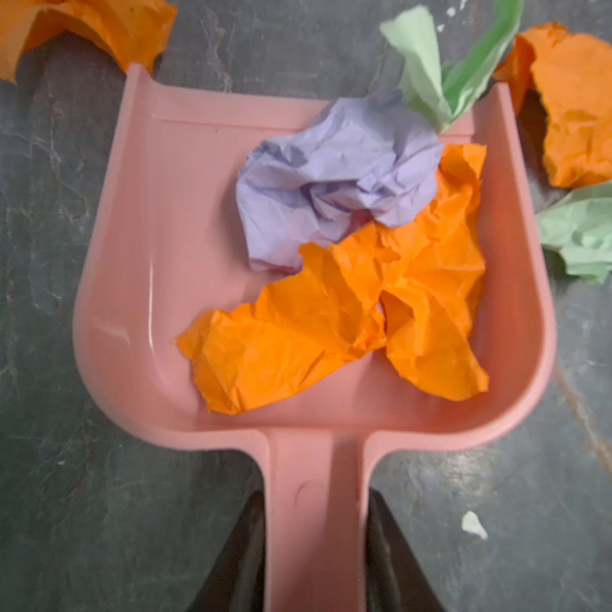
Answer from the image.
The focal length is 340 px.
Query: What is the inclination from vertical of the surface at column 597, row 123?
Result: ~68 deg.
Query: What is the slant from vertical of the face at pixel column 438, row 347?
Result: ~57 deg.
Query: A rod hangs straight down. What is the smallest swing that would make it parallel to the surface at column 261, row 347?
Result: ~70 deg.
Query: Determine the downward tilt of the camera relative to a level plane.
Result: ~82 deg.
